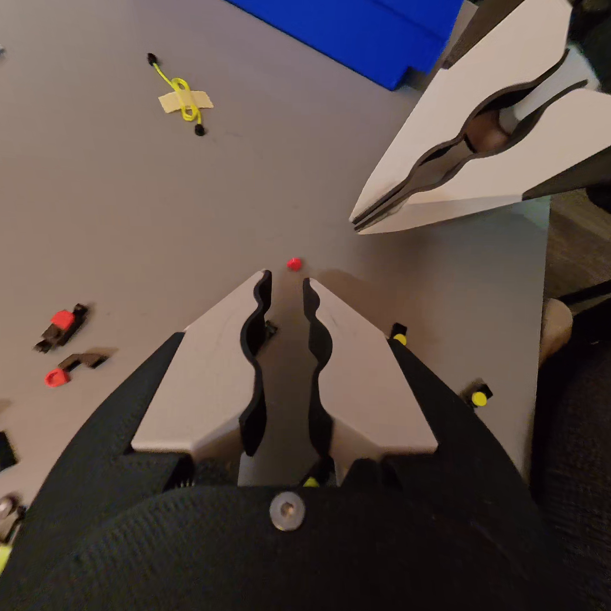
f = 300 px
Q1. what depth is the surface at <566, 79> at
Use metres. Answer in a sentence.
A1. Along the camera's viewing axis, the surface at <566, 79> is 0.129 m out.

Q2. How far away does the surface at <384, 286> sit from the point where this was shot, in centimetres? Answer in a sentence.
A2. The surface at <384, 286> has a depth from the camera of 20.6 cm.

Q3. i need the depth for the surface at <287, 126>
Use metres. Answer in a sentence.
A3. The range from the camera to the surface at <287, 126> is 0.230 m.

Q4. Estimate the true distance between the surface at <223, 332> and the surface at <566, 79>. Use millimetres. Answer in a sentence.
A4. The actual distance between the surface at <223, 332> and the surface at <566, 79> is close to 173 mm.

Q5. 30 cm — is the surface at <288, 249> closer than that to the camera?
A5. Yes.

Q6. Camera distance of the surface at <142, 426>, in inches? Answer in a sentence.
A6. The surface at <142, 426> appears at a camera distance of 2.6 in.

